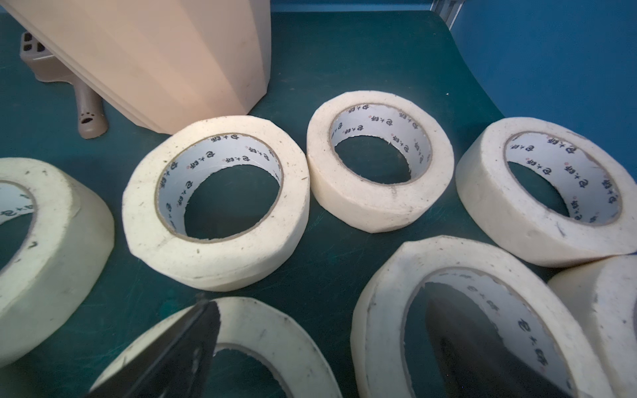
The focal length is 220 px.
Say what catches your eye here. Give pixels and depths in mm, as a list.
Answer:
- ribbed tan flower pot (165,62): 150 mm

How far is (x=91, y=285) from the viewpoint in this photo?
14.6 cm

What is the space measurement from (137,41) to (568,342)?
0.948 feet

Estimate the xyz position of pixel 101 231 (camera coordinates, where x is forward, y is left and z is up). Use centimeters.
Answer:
(15.3, 14.9, -2.5)

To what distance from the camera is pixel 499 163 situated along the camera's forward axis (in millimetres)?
171

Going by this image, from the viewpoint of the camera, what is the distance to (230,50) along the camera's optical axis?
0.580 feet

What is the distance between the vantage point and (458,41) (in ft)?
1.174

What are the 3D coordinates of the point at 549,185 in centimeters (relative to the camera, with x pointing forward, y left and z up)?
(20.4, -21.4, 0.6)

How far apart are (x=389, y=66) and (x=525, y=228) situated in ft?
0.809

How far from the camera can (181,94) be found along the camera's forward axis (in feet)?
0.563

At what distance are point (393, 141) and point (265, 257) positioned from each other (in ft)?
0.530

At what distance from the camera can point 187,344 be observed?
0.076 metres

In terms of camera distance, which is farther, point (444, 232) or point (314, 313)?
point (444, 232)

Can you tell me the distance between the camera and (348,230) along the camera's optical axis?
0.185 meters

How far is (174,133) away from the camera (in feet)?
0.651

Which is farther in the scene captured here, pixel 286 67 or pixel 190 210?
pixel 286 67

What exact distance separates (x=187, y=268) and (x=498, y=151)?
0.234 m
